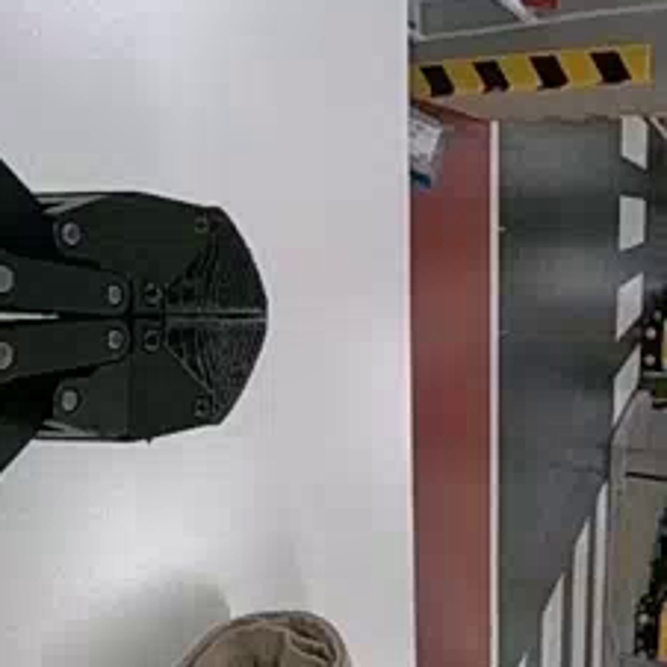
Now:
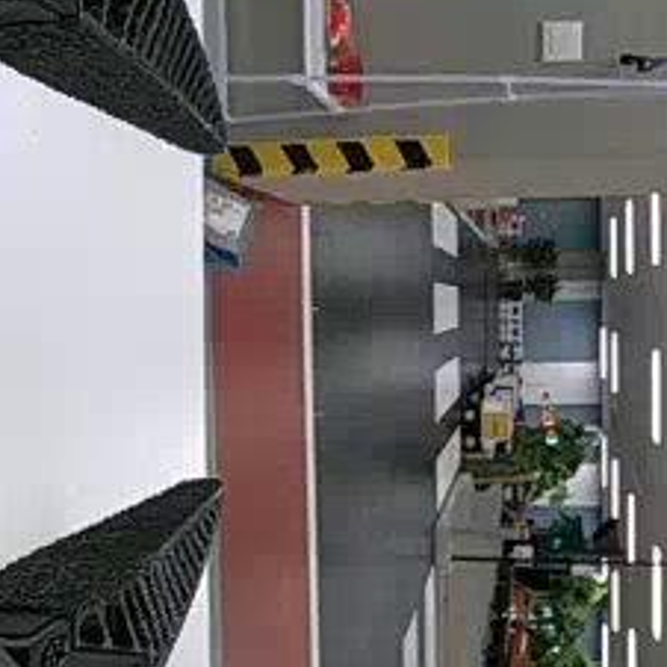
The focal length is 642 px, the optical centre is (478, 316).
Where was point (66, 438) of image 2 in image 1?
[288, 430]
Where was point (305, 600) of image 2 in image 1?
[486, 503]
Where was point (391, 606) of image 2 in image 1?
[564, 514]
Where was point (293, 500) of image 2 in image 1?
[477, 412]
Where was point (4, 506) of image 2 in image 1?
[238, 501]
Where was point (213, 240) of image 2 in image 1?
[411, 161]
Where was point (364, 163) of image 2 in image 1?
[557, 79]
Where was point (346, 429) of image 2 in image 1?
[528, 346]
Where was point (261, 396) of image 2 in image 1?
[449, 314]
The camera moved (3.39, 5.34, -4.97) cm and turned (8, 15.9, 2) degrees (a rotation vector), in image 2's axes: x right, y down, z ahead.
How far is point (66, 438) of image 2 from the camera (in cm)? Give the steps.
In image 1: (288, 430)
Lens distortion: small
Without the rotation = (288, 430) rotated by (-8, -15.9, -2) degrees = (65, 560)
Disparity in y = 560 - 438 = 122 px
Pixels from centre = 560 - 316 = 244 px
Depth = (focal length * move down - pixels from centre * move ahead) / disparity = (642 * 5.34 - 244 * (-4.97)) / 122 = (3428.28 - (-1212.68)) / 122 = 4640.96 / 122 = 38.0 cm
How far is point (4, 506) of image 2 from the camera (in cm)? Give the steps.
In image 1: (238, 501)
Lens distortion: too large to triangulate
Depth ~ 33.6 cm
